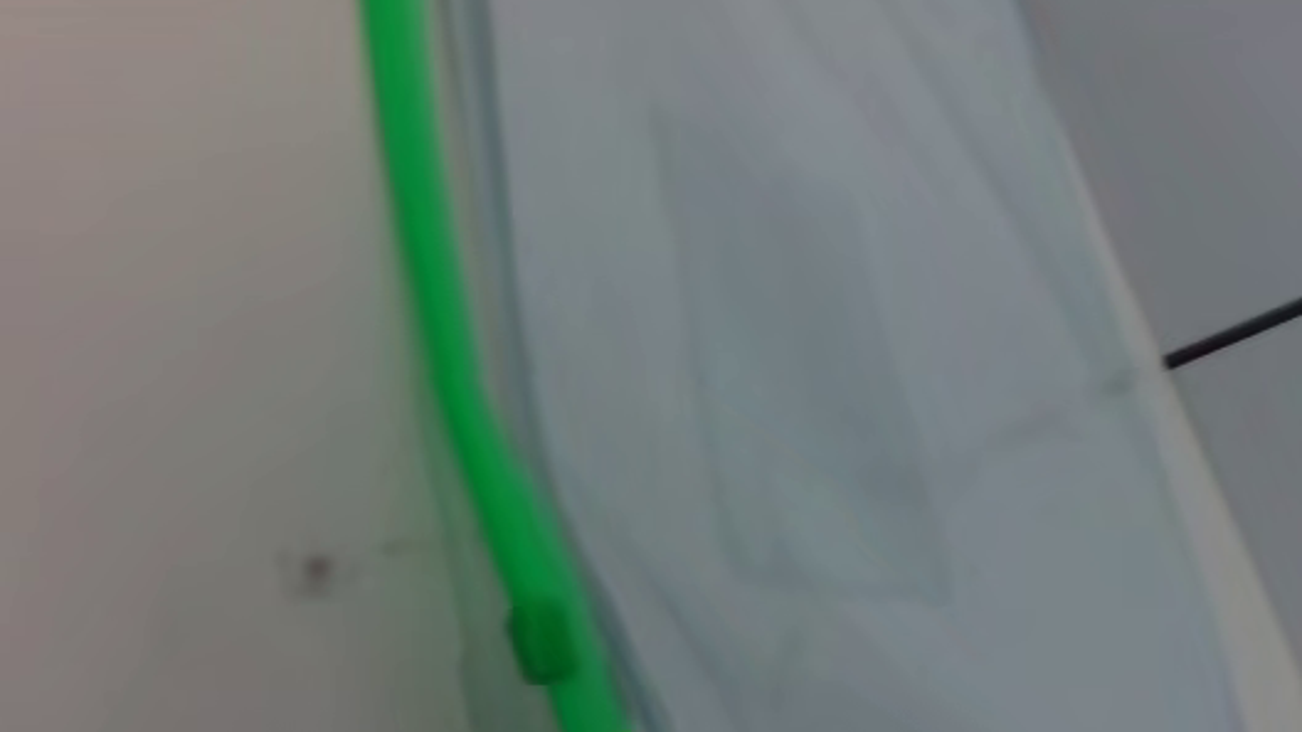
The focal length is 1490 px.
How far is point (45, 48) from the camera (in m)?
0.204
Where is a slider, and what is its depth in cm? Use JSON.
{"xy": [541, 642], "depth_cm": 22.2}
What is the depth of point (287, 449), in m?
0.207
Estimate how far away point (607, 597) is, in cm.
23.7
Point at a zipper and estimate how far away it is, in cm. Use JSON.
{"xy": [474, 442], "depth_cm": 23.0}
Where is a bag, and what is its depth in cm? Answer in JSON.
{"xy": [859, 393], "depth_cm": 30.4}
